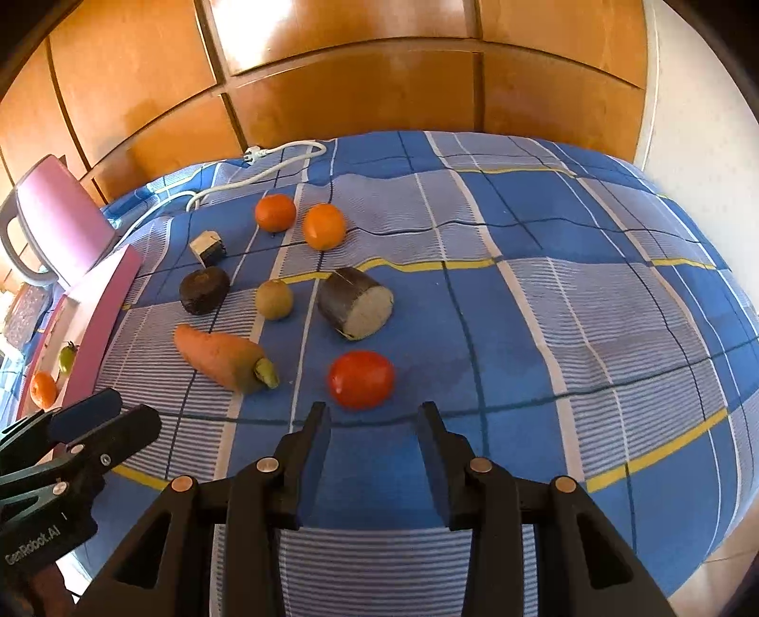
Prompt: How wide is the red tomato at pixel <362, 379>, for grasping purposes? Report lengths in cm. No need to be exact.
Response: 3 cm

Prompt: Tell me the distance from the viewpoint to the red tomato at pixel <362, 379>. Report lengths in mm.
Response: 130 mm

